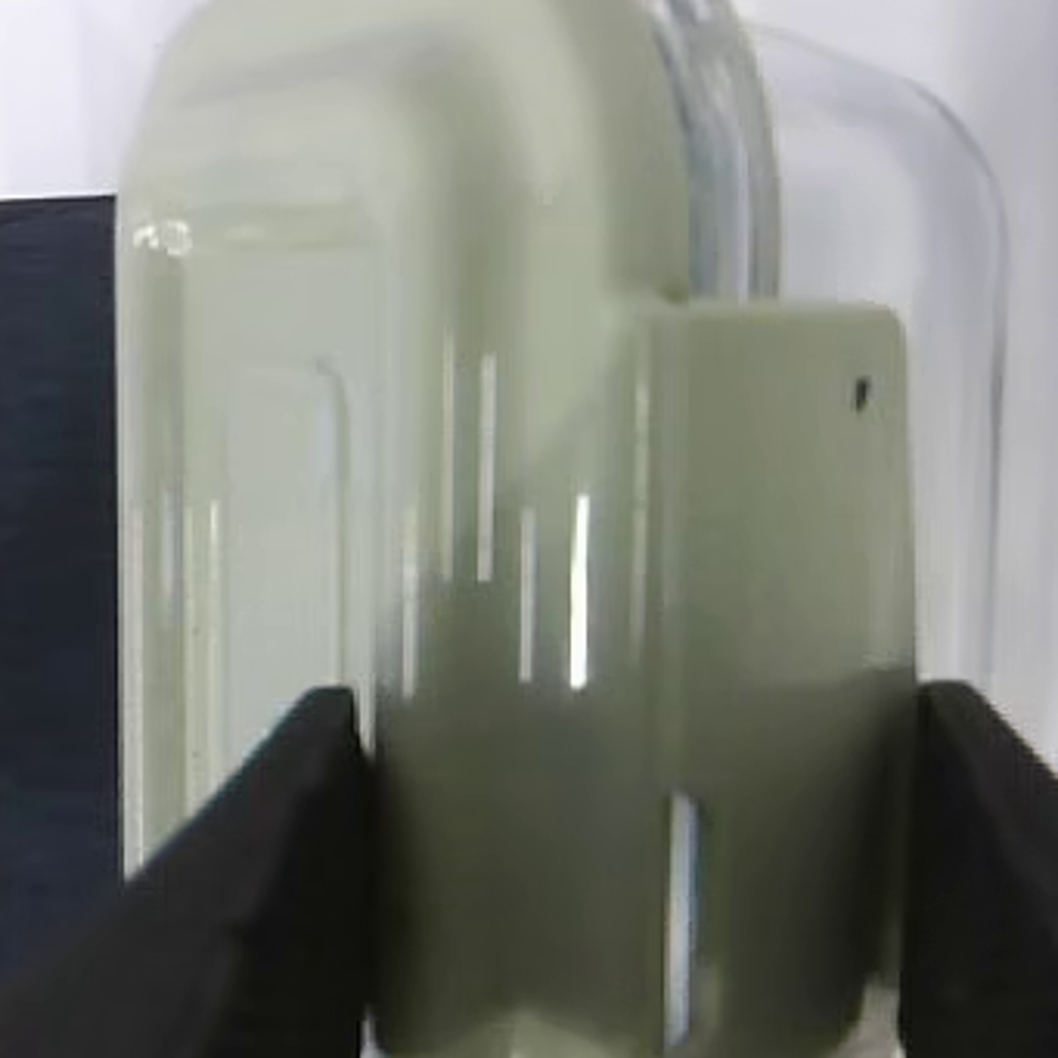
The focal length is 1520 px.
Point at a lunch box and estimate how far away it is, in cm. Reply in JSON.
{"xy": [485, 339], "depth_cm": 10.4}
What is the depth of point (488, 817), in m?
0.11
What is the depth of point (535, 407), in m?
0.10
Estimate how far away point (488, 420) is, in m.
0.10
